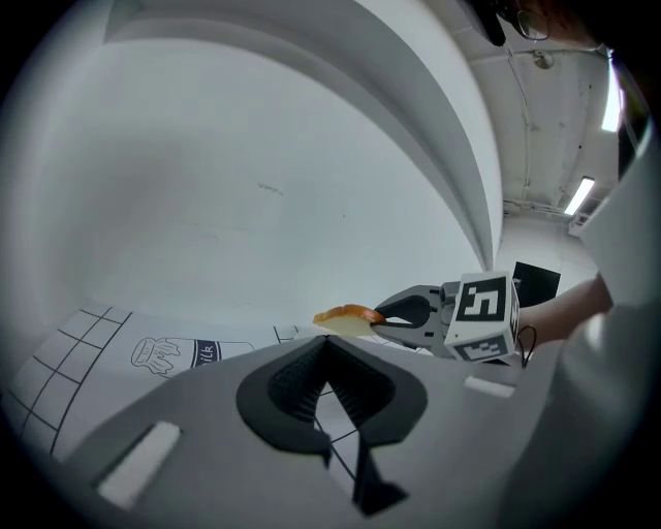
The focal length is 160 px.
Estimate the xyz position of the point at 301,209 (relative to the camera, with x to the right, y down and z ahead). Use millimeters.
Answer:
(-60, -110, 305)

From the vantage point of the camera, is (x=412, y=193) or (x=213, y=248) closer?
(x=213, y=248)

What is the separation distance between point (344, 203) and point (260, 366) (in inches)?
13.97

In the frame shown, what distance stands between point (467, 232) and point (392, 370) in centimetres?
148.3

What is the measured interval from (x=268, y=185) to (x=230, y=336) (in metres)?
0.293

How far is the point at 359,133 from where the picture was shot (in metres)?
0.322

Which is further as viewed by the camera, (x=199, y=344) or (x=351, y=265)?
(x=351, y=265)

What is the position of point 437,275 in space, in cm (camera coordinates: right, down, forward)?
(62.6, 7.3, 80.8)

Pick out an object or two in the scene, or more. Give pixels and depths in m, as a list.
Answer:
- bread [349, 320]: 0.252 m

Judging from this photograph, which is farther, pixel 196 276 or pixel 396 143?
pixel 396 143

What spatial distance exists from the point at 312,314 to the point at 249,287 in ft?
0.570

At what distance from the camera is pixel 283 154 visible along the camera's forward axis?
256 mm

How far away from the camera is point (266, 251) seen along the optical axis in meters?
0.292

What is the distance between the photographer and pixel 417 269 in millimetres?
636

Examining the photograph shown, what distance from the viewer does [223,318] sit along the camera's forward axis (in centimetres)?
27.3

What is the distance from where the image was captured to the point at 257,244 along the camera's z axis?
27.9 cm

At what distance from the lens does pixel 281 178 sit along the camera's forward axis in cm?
26.8

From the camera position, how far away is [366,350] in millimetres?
84
